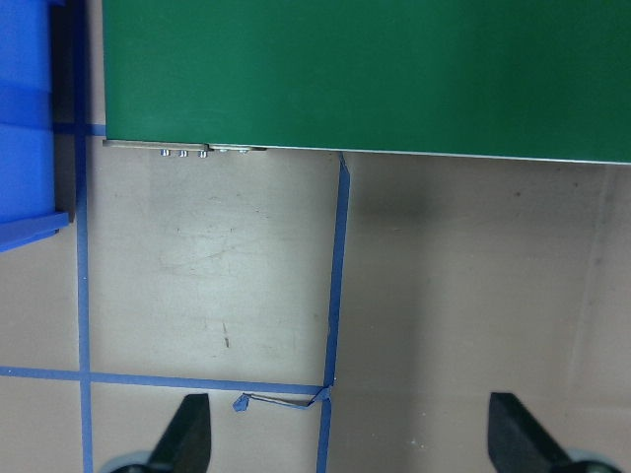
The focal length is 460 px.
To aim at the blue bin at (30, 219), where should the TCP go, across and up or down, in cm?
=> left 24.7, up 4.9
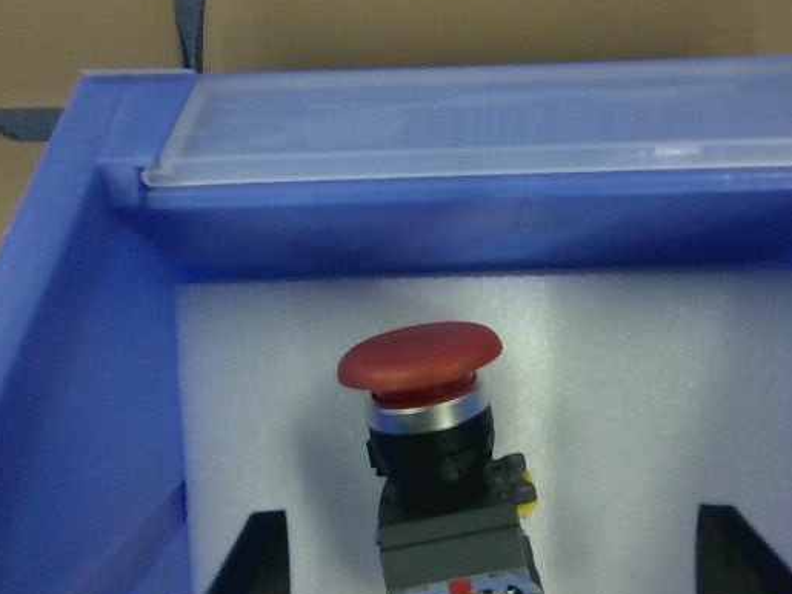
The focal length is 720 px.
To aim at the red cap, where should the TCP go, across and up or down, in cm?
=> left 1.5, up 3.7
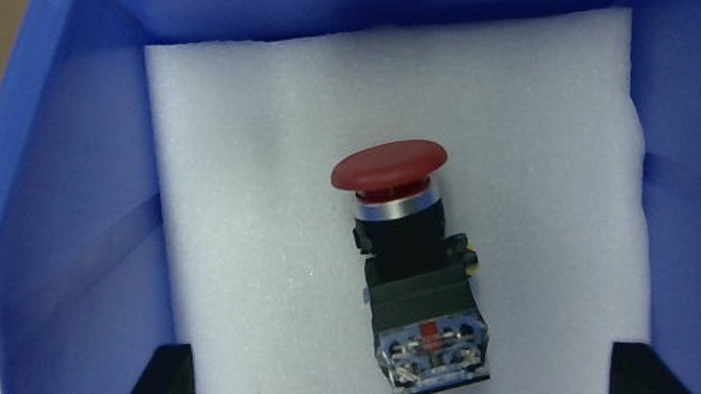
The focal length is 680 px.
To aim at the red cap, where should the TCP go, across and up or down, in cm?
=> left 0.4, up 3.4
